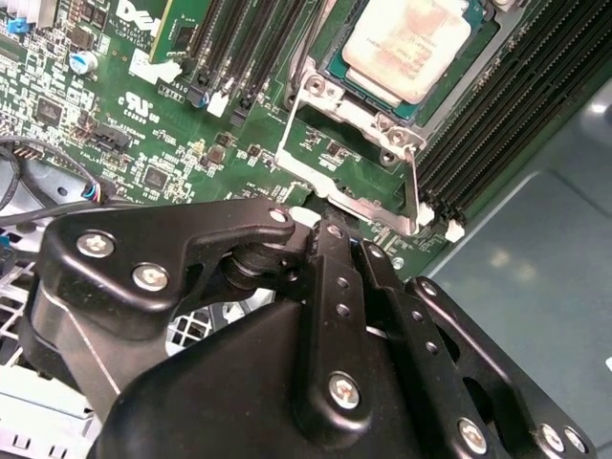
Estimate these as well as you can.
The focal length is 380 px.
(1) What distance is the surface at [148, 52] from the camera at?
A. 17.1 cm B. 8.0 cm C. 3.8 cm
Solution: A
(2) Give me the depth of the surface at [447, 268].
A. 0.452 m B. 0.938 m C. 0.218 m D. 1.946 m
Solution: C
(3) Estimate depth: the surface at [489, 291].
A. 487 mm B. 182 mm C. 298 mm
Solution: B
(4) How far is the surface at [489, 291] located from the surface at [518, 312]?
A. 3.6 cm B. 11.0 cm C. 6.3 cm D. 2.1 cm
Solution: D
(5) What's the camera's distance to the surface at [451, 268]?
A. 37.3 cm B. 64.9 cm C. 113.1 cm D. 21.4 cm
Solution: D
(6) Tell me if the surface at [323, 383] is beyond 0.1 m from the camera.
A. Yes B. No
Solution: B
